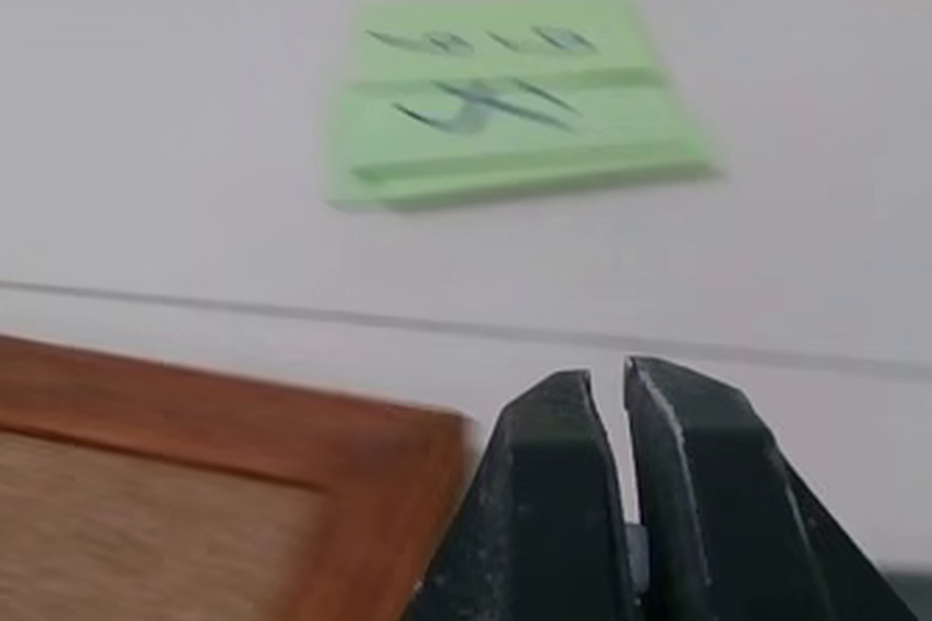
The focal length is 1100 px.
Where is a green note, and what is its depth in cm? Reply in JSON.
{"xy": [583, 37], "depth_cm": 30.0}
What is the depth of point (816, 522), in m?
0.07
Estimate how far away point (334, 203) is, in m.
0.24
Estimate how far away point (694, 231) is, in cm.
23.6
